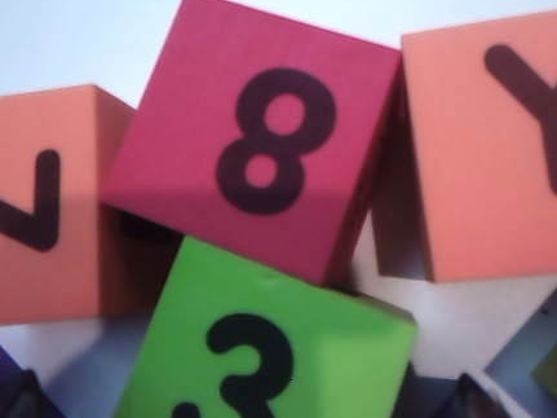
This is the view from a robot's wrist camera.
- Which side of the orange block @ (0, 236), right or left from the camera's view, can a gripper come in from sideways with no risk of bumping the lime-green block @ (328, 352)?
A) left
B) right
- A) left
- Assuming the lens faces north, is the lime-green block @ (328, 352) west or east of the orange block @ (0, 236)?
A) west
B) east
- B) east
